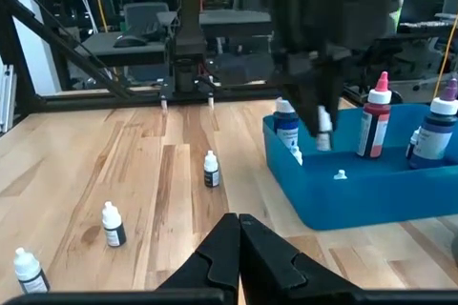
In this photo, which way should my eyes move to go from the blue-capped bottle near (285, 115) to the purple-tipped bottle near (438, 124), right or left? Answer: Right.
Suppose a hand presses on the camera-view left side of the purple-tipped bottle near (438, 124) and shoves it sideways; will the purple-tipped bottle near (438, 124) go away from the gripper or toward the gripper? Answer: Away from the gripper.
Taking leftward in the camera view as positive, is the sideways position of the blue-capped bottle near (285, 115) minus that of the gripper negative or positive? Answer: Negative.
